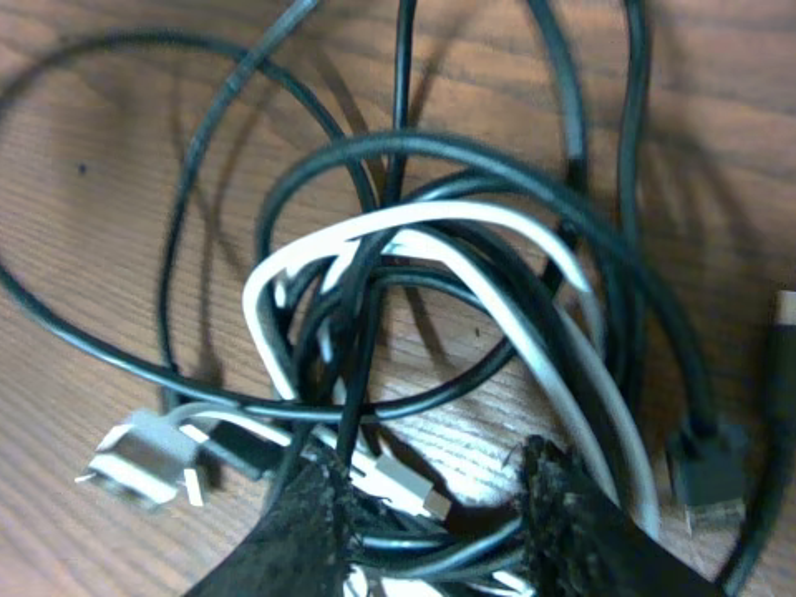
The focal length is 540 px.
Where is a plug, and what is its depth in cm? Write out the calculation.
Pixel: (141, 466)
Edges: (101, 441), (204, 483)
Apparent span = √((204 − 101)² + (483 − 441)²) = 111 px
True span ≈ 3.6 cm
Distance = focal length × true span ÷ apparent span = 540 × 3.6 ÷ 111 = 17.5 cm
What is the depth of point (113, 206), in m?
0.213
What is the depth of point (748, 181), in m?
0.125
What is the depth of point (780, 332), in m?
0.118
